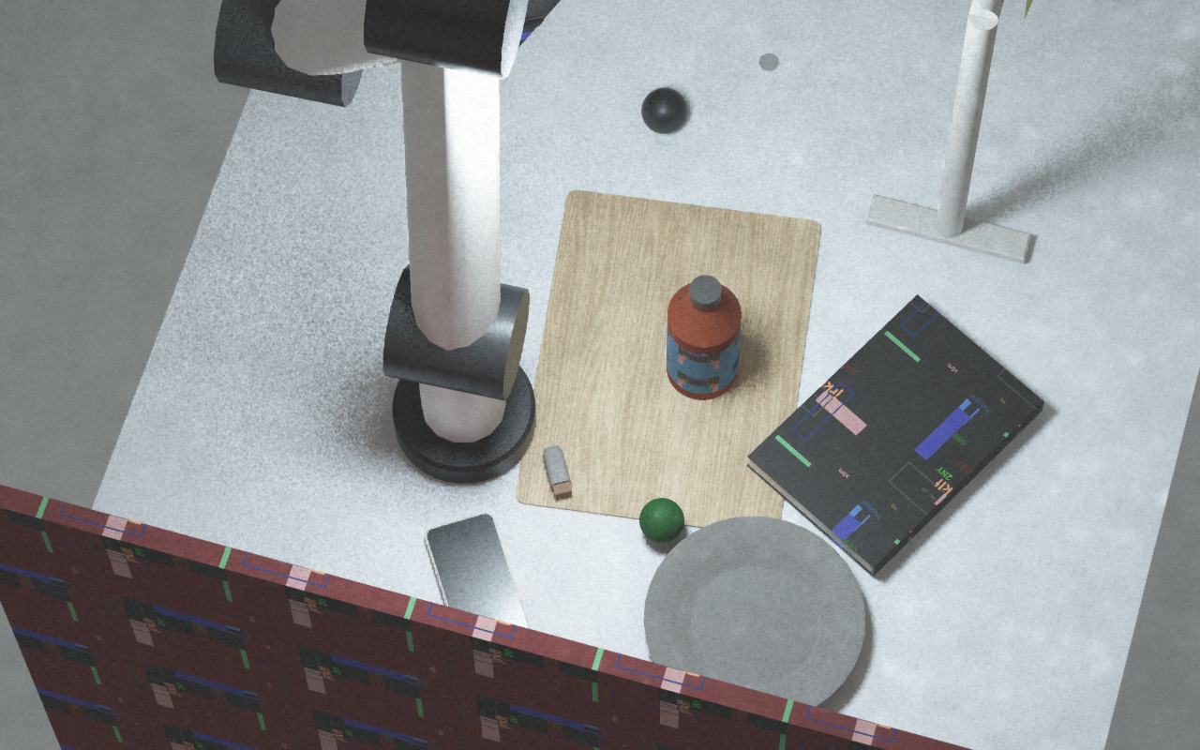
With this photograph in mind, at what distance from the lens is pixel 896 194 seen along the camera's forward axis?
12.248 ft

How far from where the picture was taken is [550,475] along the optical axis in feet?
11.774

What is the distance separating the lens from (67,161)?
474.6 cm

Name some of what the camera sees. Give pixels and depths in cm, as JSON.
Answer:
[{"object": "ball", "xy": [664, 111], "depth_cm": 372.5}, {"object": "phone", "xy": [475, 569], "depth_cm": 355.9}]

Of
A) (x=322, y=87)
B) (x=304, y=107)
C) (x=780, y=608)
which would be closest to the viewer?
(x=322, y=87)

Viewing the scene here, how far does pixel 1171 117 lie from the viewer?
376.8cm

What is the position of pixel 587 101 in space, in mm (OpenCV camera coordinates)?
(-13, -274, 3780)

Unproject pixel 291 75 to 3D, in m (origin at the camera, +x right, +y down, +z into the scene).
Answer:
(-0.263, -0.255, 3.209)

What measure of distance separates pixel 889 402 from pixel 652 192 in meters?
0.331

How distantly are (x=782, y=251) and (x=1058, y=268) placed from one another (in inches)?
10.68

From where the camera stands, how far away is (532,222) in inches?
146.58

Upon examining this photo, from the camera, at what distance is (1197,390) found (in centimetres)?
460.1

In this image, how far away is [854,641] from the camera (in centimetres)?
351.3

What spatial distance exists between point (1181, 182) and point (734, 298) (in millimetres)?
503

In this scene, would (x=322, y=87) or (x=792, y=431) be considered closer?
(x=322, y=87)

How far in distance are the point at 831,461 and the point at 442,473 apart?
1.210ft

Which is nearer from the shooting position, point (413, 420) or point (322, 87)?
point (322, 87)

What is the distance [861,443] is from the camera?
11.785ft
